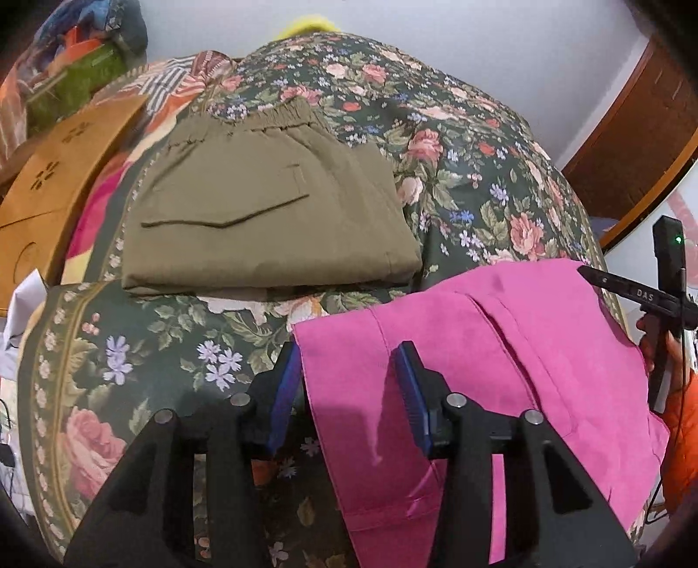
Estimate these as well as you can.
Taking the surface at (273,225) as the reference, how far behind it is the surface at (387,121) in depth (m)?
0.152

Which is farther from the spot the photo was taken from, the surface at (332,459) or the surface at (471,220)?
surface at (471,220)

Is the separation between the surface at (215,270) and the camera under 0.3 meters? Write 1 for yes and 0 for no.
1

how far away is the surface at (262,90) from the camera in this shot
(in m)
0.323

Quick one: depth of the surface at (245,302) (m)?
0.154

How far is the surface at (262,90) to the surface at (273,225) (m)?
0.325

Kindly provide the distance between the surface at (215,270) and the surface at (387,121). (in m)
0.294

